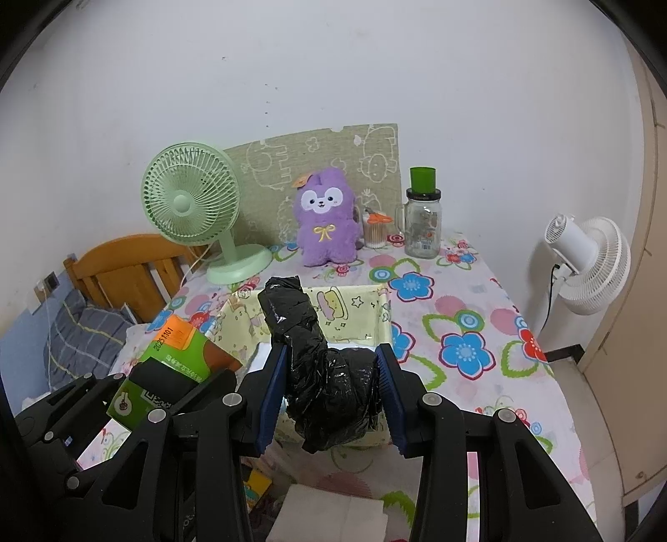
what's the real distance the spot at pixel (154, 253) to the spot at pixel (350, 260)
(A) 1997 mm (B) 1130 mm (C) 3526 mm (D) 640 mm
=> (D)
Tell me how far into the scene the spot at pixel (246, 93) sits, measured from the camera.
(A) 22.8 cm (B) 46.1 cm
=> (B)
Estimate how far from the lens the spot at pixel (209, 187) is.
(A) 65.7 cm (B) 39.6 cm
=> (B)
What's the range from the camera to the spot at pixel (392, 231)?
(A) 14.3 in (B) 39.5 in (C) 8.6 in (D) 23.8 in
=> (D)
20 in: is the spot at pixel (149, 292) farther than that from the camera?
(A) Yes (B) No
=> (A)
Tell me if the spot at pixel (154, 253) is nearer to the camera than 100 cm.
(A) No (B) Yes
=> (B)
